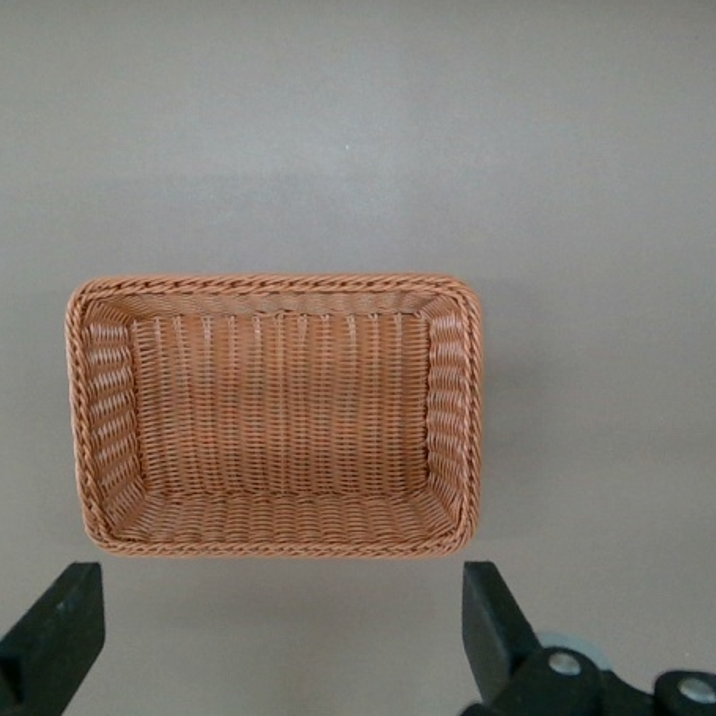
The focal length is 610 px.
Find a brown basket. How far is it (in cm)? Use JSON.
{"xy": [274, 416], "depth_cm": 56.5}
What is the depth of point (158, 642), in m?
0.598
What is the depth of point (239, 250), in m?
0.544
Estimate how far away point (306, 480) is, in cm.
57.5
